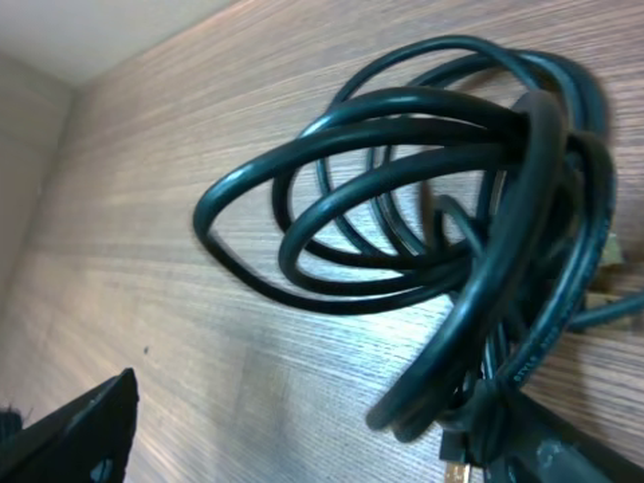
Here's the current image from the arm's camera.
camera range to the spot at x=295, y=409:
9 inches
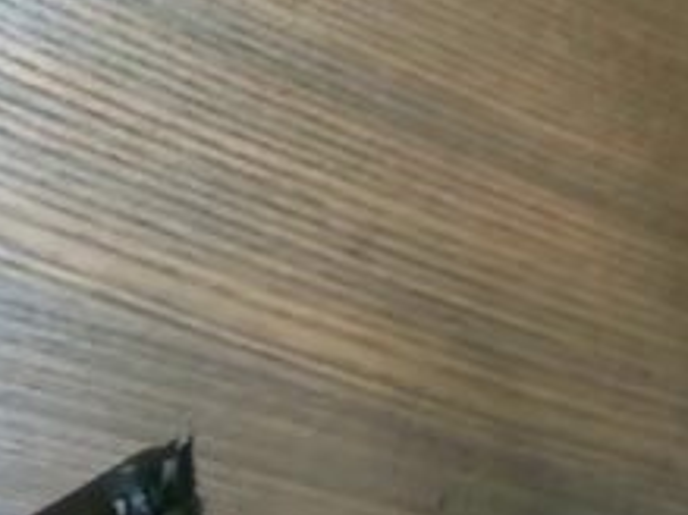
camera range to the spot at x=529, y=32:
7 inches
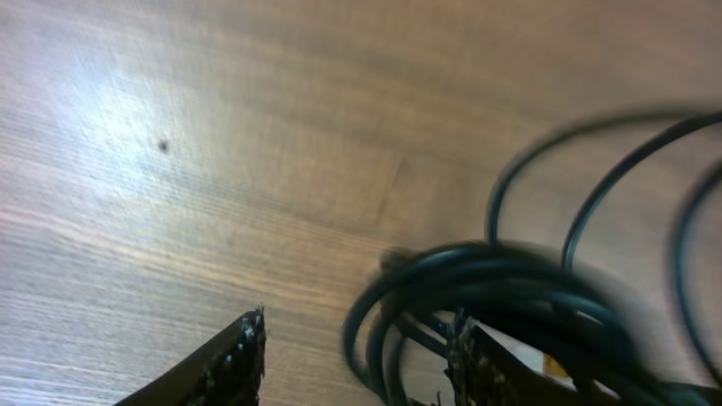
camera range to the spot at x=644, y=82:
10 inches
